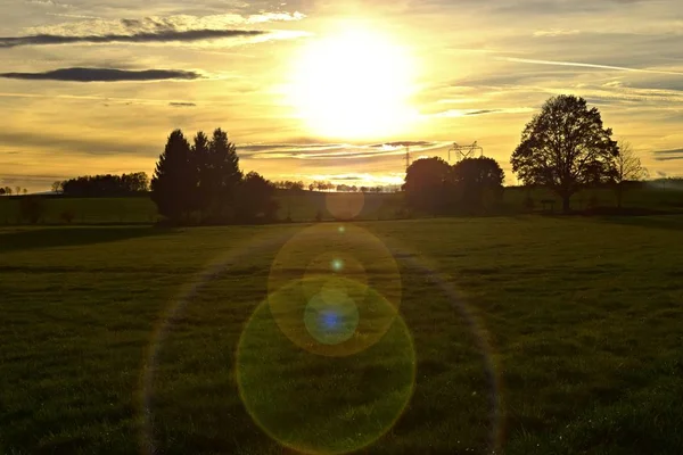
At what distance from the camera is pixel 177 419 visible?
9.89 metres

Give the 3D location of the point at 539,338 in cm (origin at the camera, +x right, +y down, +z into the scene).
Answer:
(422, 237, 1509)

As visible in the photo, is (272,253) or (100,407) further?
(272,253)

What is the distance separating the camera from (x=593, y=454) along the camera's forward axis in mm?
7977

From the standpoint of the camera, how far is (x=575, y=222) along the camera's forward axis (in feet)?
257

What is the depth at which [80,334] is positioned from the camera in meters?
16.8

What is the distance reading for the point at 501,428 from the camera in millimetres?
9133

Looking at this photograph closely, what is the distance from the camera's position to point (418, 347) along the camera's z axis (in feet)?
47.3

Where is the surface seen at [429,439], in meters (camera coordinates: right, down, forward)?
(1.09, 2.63, 8.75)

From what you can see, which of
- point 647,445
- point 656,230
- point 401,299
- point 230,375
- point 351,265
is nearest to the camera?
point 647,445

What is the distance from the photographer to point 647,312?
18562 millimetres

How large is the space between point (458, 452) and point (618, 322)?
33.4ft

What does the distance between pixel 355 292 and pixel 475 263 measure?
1193 centimetres

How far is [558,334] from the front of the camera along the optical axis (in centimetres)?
1549

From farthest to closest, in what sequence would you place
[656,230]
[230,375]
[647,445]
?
[656,230] → [230,375] → [647,445]

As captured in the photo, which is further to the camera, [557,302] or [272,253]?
[272,253]

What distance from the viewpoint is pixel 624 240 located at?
49.0 metres

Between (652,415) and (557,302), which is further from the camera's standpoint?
(557,302)

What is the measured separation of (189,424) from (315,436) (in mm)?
1802

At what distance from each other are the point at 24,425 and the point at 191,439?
257 centimetres

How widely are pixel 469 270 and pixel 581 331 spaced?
15642 mm

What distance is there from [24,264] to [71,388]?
31479 mm

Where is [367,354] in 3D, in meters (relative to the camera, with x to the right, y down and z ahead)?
(0.50, 2.49, 13.85)
